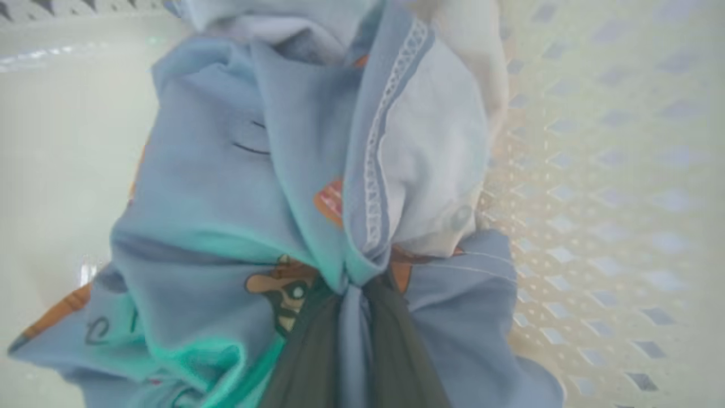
| range to pixel (525, 55) | 16.1 cm. |
